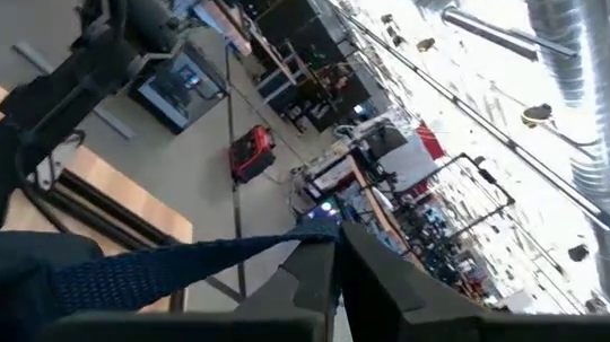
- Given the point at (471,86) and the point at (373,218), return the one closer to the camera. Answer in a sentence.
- Depth-wise, of the point at (471,86) and the point at (373,218), the nearer is the point at (373,218).
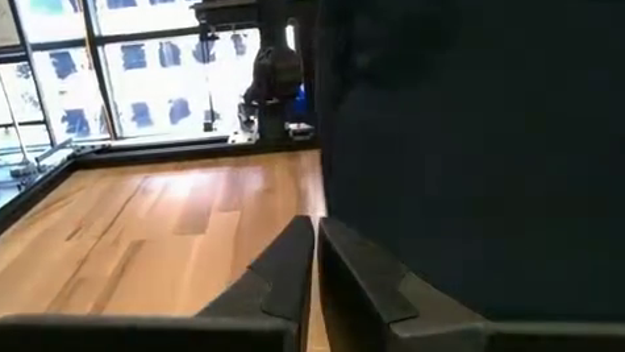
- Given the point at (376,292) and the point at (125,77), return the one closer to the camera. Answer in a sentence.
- Depth-wise, of the point at (376,292) and the point at (125,77), the nearer is the point at (376,292).
